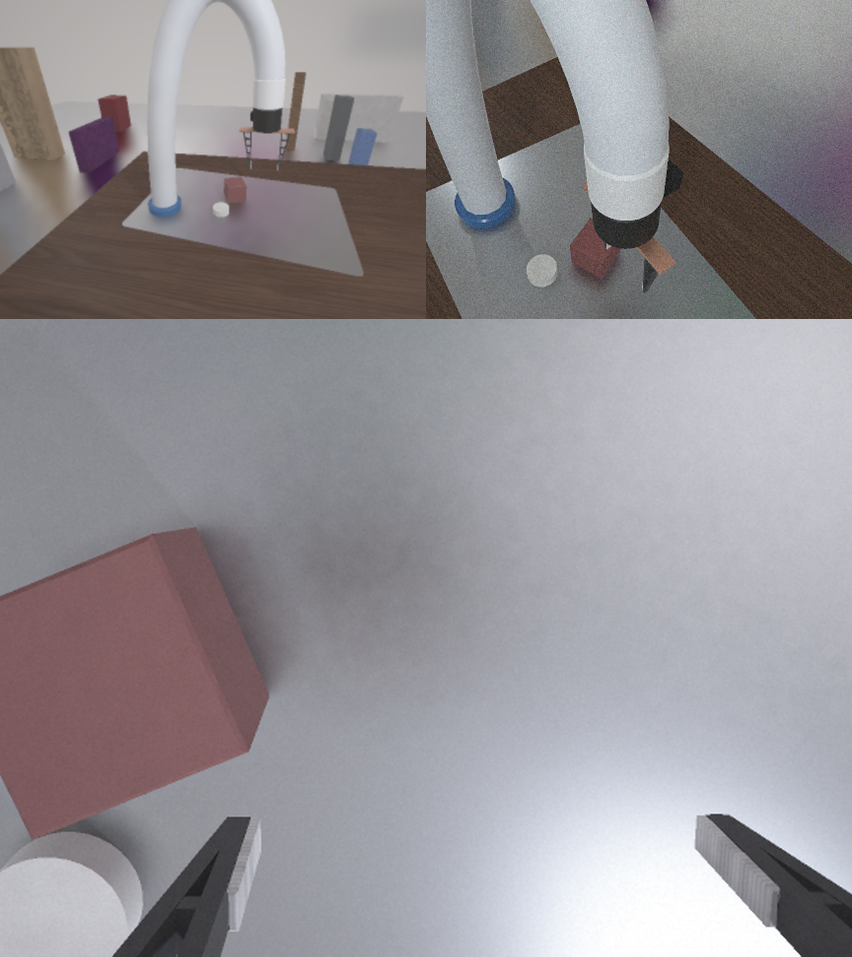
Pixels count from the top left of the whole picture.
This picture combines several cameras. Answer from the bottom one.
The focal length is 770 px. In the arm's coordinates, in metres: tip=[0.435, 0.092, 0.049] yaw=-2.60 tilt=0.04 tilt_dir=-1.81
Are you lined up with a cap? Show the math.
Cap: at (58, 900)
Going straight down, the gripper lands at: (414, 678)
Offset right in the image ≈ -0.099 m
Offset up in the image ≈ -0.058 m
Image right, in the arm's axes = (cos(yaw), sin(yaw)) = (cos(-2.60), sin(-2.60)) = (-0.857, -0.516)
Image up, in the arm's axes = (-sin(yaw), cos(yaw)) = (0.516, -0.857)
Move = offset right × image right + offset up × image up = -0.099 × (-0.857, -0.516) + (-0.058) × (0.516, -0.857) = (0.055, 0.101) m
Target = tip + move = (0.435, 0.092) + (0.055, 0.101) = (0.490, 0.193) m
Length of the move = √(0.055² + 0.101²) = 0.115 m
Lined up (within 0.02 m)? 0.115 ≥ 0.02, so no
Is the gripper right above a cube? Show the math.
Cube: at (107, 678)
Going straight down, the gripper lands at: (414, 678)
Offset right in the image ≈ -0.072 m
Offset up in the image ≈ 0.012 m
Image right, in the arm's axes = (cos(yaw), sin(yaw)) = (cos(-2.60), sin(-2.60)) = (-0.857, -0.516)
Image up, in the arm's axes = (-sin(yaw), cos(yaw)) = (0.516, -0.857)
Move = offset right × image right + offset up × image up = -0.072 × (-0.857, -0.516) + 0.012 × (0.516, -0.857) = (0.068, 0.027) m
Target = tip + move = (0.435, 0.092) + (0.068, 0.027) = (0.503, 0.119) m
Length of the move = √(0.068² + 0.027²) = 0.073 m
Lined up (within 0.02 m)? 0.073 ≥ 0.02, so no
